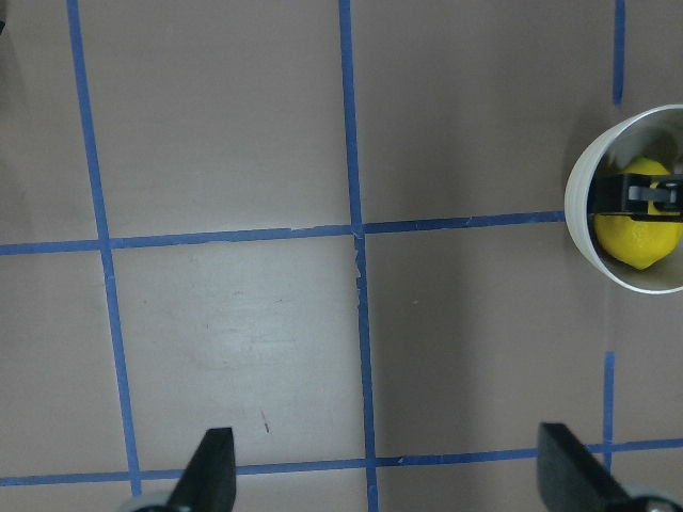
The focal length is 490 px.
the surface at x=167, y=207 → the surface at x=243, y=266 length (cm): 9.1
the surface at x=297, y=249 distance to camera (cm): 47.5
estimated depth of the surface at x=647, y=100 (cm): 45.4
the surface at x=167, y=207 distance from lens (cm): 46.8
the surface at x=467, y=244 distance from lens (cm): 47.5
